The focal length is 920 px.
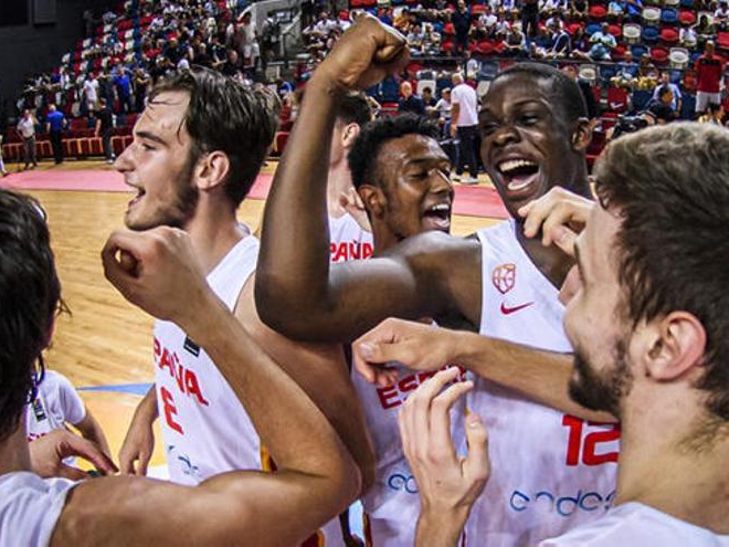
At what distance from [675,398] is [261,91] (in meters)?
2.14

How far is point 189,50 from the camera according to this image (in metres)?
21.1

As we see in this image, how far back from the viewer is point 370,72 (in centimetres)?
222

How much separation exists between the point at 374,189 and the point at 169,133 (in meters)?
0.91

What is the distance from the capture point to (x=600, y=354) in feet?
5.25

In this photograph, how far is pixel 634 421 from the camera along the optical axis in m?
1.58

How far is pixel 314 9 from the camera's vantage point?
22.5 m

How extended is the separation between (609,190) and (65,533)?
1128 millimetres

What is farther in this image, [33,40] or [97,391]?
[33,40]

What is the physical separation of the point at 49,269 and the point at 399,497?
1.54 m

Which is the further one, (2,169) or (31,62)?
(31,62)

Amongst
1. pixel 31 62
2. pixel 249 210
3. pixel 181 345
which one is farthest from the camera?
pixel 31 62

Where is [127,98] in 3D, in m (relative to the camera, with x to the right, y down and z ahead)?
(-5.46, -4.03, 21.49)

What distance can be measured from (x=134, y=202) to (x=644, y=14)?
19.4 meters

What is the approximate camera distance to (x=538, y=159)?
9.62 feet

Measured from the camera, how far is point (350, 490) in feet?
6.51

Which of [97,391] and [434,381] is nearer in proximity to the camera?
[434,381]

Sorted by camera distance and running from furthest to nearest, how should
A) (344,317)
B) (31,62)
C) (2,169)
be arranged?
(31,62) → (2,169) → (344,317)

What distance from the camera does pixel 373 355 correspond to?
210 centimetres

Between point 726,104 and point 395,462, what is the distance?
48.6 ft

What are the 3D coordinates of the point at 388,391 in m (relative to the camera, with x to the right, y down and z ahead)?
(0.08, 0.39, 3.03)

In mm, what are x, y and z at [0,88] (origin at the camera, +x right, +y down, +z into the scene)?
(-9551, -4844, 24560)

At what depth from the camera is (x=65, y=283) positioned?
10.7 metres
